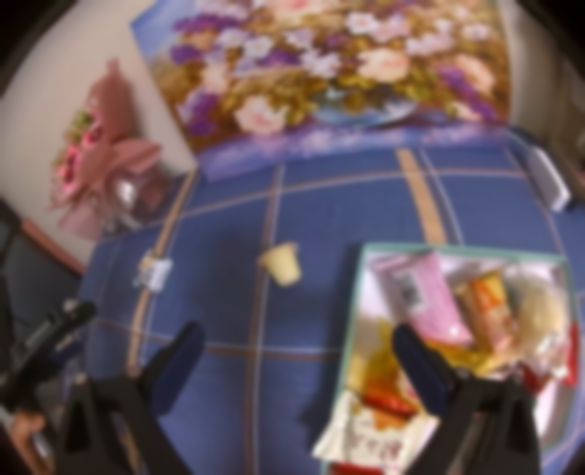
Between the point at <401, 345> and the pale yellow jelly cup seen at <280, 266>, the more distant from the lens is the pale yellow jelly cup seen at <280, 266>.
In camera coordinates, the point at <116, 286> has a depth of 0.358 m.
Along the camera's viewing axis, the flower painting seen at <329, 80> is 0.241 m out.
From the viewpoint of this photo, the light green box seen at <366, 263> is 0.217 m away.
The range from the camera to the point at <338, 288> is 0.231 m.
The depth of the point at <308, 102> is 0.272 m.
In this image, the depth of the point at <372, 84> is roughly 0.234 m.
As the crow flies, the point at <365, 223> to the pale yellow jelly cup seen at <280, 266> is 0.115 m.
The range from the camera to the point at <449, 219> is 0.226 m.
